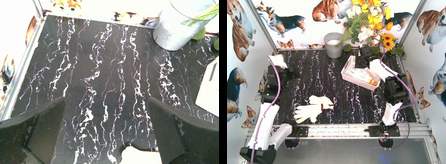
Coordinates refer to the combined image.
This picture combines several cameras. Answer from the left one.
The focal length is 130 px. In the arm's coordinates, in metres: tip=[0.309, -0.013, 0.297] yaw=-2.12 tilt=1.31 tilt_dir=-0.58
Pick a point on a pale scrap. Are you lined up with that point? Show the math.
Pale scrap: at (140, 157)
Spot straight below the gripper: (95, 129)
Gap right in the picture ≈ 0.123 m
Gap up in the picture ≈ -0.072 m
Picture right, in the arm's axes = (cos(yaw), sin(yaw)) = (cos(-2.12), sin(-2.12)) = (-0.522, -0.853)
Picture up, in the arm's axes = (-sin(yaw), cos(yaw)) = (0.853, -0.522)
Move = gap right * picture right + gap up * picture up = 0.123 * (-0.522, -0.853) + (-0.072) * (0.853, -0.522) = (-0.126, -0.067) m
Goal = tip + move = (0.309, -0.013) + (-0.126, -0.067) = (0.183, -0.080) m
Distance to move = sqrt((-0.126)^2 + (-0.067)^2) = 0.143 m
Lined up (within 0.02 m)? 0.143 >= 0.02, so no
